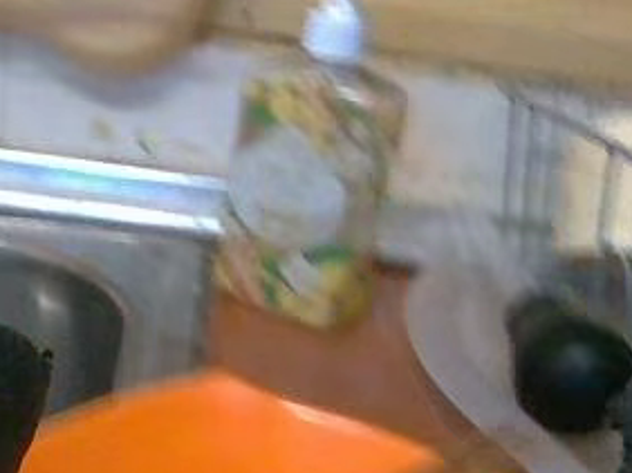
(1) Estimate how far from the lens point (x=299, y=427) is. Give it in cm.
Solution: Roughly 25 centimetres
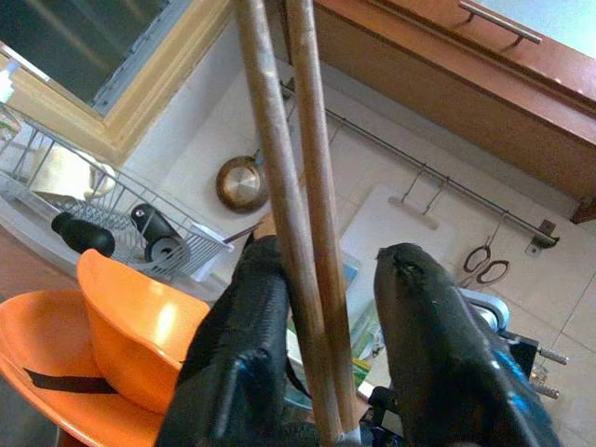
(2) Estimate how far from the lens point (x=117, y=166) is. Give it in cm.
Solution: Roughly 80 centimetres
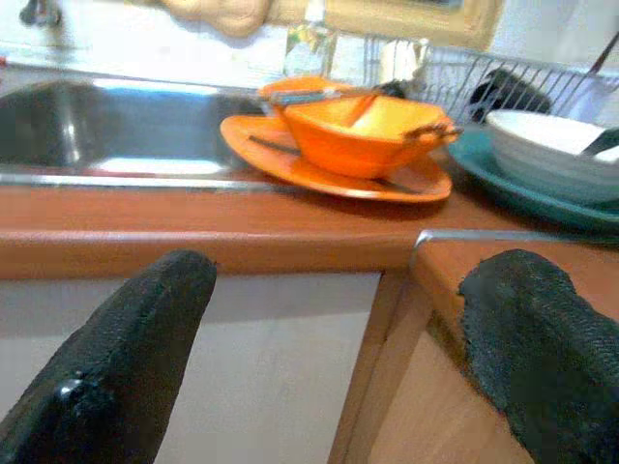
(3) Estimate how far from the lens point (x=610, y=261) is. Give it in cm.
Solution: Roughly 31 centimetres
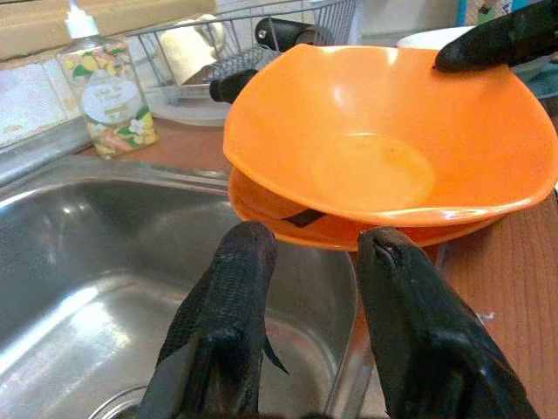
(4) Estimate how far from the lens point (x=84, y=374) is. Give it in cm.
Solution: Roughly 36 centimetres
